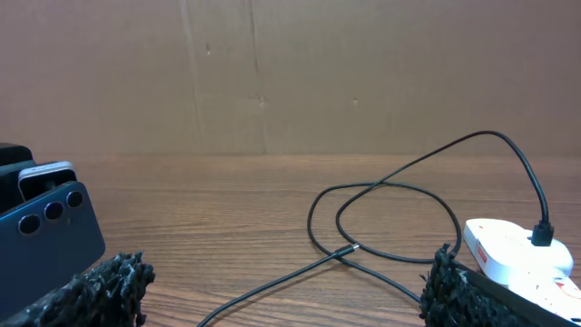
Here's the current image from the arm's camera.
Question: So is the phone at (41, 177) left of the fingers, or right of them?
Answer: Left

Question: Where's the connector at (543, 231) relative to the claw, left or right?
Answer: Right

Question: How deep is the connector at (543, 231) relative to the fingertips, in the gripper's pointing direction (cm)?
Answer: 14.3 cm

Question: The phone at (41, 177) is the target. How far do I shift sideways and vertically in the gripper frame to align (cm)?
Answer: Left 22.4 cm and down 5.1 cm

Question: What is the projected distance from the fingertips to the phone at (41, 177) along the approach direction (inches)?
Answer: 6.3 in

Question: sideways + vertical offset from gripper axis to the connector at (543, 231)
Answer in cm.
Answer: Right 22.9 cm and down 9.4 cm

